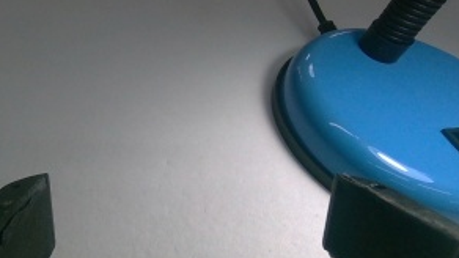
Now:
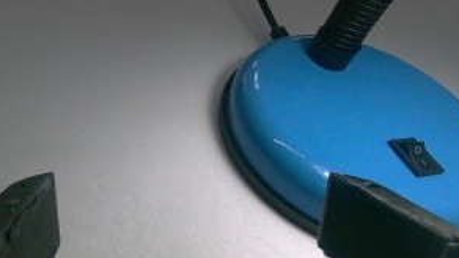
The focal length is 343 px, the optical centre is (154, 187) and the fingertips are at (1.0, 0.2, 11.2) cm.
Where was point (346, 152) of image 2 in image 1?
[401, 137]
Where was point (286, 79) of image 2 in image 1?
[340, 69]
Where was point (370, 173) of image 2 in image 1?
[424, 159]
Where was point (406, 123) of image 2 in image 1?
out of view
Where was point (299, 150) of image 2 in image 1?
[354, 132]
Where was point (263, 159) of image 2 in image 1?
[317, 140]
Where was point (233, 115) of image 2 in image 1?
[287, 101]
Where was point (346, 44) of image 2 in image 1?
[399, 37]
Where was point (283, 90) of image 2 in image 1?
[337, 79]
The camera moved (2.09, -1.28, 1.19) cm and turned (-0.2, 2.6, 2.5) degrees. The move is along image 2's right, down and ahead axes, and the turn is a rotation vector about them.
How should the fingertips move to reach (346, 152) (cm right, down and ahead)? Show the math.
Same point in image 1: (401, 137)
Lens distortion: small
Corrected for the turn = (401, 137) rotated by (0.2, -2.6, -2.5) degrees = (376, 127)
Parallax in x = 376 - 346 = 30 px
Pixels from centre = 376 - 154 = 222 px
Depth = (focal length * move right - pixels from centre * move ahead) / parallax = (343 * 2.09 - 222 * 1.19) / 30 = (716.87 - 264.18) / 30 = 452.69 / 30 = 15.1 cm
Right of the camera: about 8.6 cm
Down from the camera: about -1.6 cm
Offset = (right, down, depth) - fingertips = (8.6, -1.6, 15.1) - (1.0, 0.2, 11.2) = (7.6, -1.8, 3.9) cm
Between the fingers? no
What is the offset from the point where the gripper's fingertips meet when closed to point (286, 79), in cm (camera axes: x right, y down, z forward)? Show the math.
Same point in image 1: (340, 69)
Lens distortion: small
Corrected for the turn = (340, 69) rotated by (0.2, -2.6, -2.5) degrees = (315, 63)
Parallax in x = 315 - 286 = 29 px
Pixels from centre = 315 - 154 = 161 px
Depth = (focal length * move right - pixels from centre * move ahead) / parallax = (343 * 2.09 - 161 * 1.19) / 29 = (716.87 - 191.59) / 29 = 525.28 / 29 = 18.1 cm
Right of the camera = (x - centre x) * depth / focal length = (286 - 154) * 18.1 / 343 = 7.0 cm
Down from the camera = (y - centre y) * depth / focal length = (79 - 187) * 18.1 / 343 = -5.7 cm
Offset = (right, down, depth) - fingertips = (7.0, -5.7, 18.1) - (1.0, 0.2, 11.2) = (6.0, -5.9, 6.9) cm
Between the fingers? no
